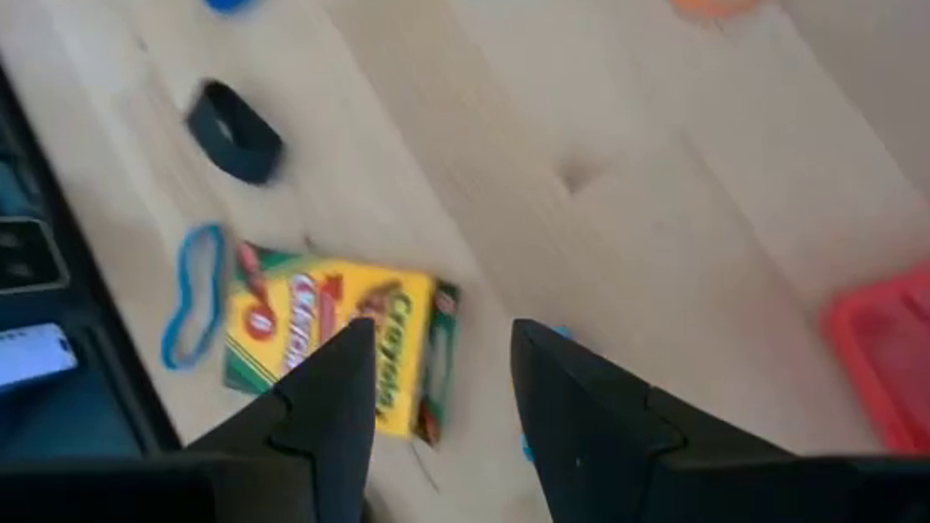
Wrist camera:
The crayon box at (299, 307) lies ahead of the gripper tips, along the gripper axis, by 5.3 inches.
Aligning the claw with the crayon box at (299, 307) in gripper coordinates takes 2.3 inches to the left and 2.3 inches down.
